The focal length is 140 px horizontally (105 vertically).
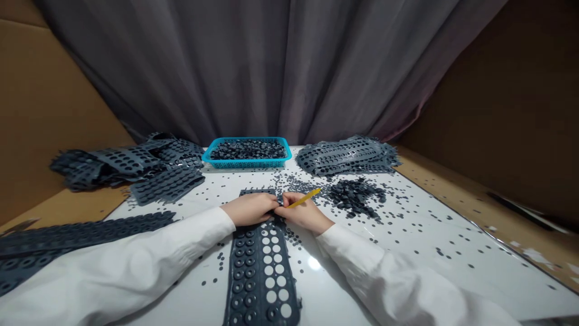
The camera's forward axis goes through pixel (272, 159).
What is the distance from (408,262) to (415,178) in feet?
1.233

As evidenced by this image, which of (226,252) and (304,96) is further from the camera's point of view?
(304,96)

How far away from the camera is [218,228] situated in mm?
205

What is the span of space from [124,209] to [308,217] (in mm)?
422

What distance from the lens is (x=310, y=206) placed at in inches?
10.25

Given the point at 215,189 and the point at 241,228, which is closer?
the point at 241,228

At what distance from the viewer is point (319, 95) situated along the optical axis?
0.491 meters

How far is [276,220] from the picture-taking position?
307mm

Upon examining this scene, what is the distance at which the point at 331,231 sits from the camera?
0.219 meters

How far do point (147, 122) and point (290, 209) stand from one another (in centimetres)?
65.1

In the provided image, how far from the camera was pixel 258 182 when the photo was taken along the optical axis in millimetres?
415

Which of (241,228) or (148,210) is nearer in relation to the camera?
(241,228)

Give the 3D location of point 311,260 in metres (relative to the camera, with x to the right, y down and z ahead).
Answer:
(0.067, 0.231, 0.244)

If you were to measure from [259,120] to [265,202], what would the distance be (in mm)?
402

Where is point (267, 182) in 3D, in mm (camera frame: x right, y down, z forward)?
(-14, 87, 417)

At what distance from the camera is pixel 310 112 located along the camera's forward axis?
20.41 inches

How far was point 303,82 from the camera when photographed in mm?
415

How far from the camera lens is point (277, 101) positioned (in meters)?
0.458

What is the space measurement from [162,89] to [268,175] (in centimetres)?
46.8

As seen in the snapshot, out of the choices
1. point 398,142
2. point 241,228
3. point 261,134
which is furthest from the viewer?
point 398,142

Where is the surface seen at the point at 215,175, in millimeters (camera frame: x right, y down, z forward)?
(-177, 65, 443)

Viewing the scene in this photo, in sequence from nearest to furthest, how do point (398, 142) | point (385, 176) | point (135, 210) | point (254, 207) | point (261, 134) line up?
point (254, 207) → point (135, 210) → point (385, 176) → point (261, 134) → point (398, 142)

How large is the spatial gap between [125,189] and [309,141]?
65.4 cm
